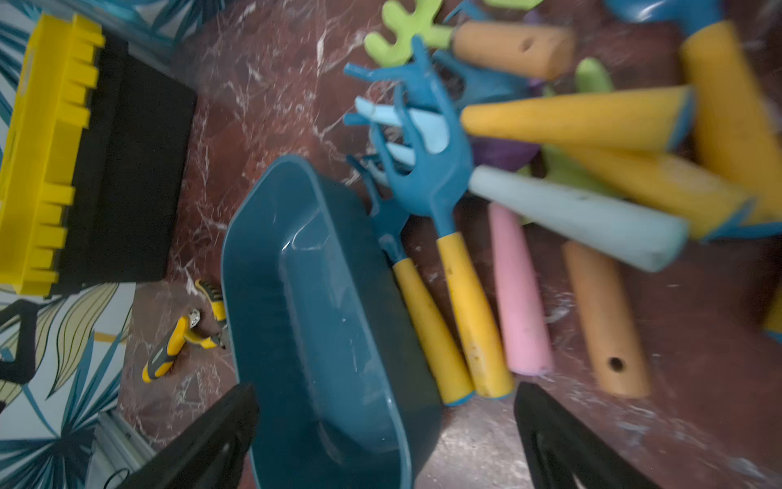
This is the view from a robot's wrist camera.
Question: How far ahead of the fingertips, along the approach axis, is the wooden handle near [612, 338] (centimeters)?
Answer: 4.8 centimeters.

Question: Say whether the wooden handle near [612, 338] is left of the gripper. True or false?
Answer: False.

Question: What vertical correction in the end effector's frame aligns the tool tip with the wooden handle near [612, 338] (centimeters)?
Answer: 2.2 centimeters down.

